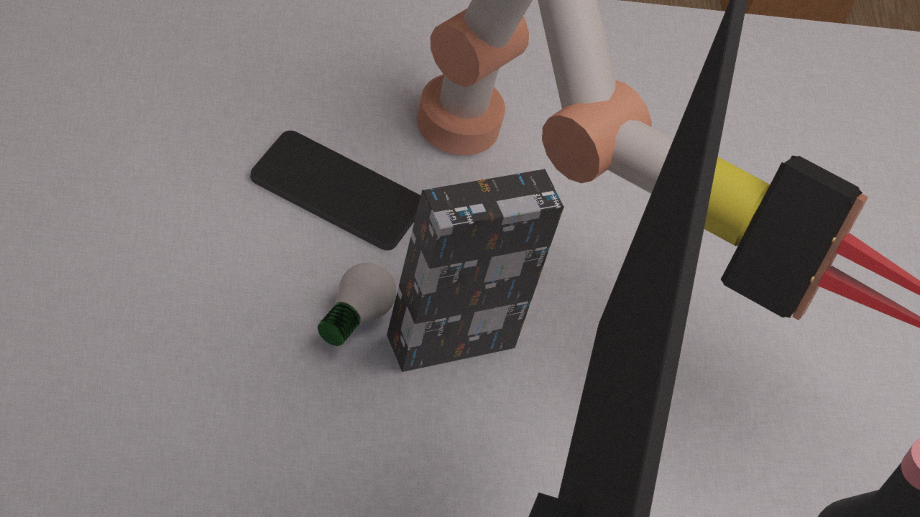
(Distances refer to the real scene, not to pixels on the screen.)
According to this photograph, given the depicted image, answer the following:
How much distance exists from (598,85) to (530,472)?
308mm

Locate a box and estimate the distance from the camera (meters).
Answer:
[472,268], 1.300 meters

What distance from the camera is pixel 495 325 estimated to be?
137.9cm

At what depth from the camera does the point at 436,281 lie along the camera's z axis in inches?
51.02

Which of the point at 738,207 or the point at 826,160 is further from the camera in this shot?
the point at 826,160

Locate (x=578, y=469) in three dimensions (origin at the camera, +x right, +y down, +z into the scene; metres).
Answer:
(0.076, 0.135, 1.091)

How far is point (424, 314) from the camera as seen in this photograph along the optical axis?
132.7cm

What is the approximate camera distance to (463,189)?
4.164ft

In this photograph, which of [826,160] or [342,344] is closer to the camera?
[342,344]

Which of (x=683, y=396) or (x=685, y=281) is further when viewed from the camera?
(x=683, y=396)

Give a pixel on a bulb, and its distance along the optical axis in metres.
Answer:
[358, 301], 1.374 metres

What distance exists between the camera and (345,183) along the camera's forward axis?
4.885 feet

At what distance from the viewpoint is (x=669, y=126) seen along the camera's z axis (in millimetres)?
1615

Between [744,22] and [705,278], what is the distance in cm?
34.6

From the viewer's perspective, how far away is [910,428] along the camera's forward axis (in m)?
1.44

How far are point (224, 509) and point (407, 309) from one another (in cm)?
21.0

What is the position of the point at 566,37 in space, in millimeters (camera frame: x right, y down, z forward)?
(82, -170, 1316)

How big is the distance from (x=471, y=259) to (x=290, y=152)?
10.99 inches

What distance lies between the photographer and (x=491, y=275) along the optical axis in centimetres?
131.7
